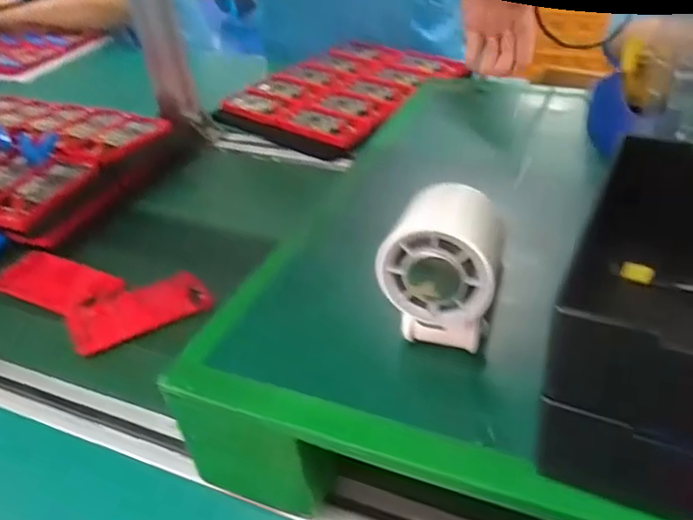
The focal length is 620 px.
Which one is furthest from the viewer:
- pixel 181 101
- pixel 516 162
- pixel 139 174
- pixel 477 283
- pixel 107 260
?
pixel 107 260

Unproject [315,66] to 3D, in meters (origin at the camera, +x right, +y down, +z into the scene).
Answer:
(-0.049, -0.309, 0.991)

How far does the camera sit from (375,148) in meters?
0.591

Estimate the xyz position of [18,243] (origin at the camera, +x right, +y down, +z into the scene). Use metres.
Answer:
(-0.340, -0.017, 0.662)

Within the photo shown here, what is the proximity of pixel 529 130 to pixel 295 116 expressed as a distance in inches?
14.07

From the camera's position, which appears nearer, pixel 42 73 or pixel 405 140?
pixel 405 140

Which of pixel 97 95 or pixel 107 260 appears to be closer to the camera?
pixel 107 260

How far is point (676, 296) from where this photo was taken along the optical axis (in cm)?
31.5

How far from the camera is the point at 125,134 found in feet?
2.571

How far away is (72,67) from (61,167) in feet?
1.838

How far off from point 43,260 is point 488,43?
511 mm

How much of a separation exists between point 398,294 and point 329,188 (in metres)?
0.210

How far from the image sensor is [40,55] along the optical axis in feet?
3.729

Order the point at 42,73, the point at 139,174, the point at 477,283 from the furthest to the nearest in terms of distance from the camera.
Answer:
1. the point at 42,73
2. the point at 139,174
3. the point at 477,283

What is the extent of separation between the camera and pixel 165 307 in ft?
1.914

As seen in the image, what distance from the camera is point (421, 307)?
34.0cm

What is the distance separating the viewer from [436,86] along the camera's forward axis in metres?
0.661

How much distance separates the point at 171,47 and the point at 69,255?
29.7 centimetres

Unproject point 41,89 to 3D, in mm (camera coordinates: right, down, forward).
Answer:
(-554, -311, 1156)

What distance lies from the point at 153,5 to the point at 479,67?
41.4cm

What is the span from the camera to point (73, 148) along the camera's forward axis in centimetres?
75.6

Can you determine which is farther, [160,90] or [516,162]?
[160,90]

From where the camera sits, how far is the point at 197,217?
95.0 centimetres
